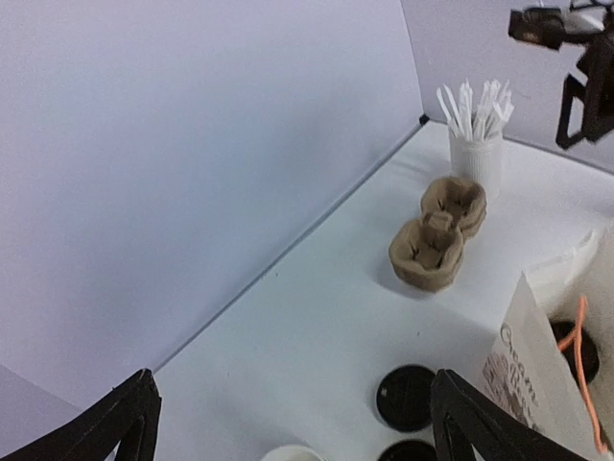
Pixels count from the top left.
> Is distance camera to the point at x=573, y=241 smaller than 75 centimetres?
yes
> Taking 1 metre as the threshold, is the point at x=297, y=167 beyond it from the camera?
no
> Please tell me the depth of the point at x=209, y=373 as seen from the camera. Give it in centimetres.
53.8 centimetres
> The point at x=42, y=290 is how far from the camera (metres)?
0.404 metres
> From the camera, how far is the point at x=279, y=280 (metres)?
0.639 metres
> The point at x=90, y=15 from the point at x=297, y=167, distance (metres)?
0.471 metres
